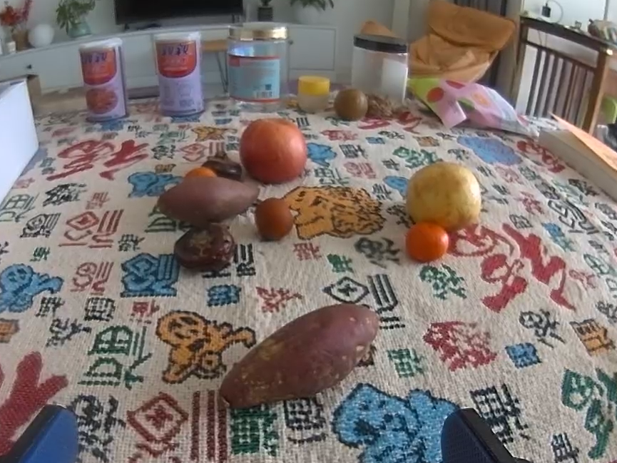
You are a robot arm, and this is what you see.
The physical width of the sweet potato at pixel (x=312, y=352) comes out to 3.7cm.
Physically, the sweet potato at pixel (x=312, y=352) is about 8.8cm in length.
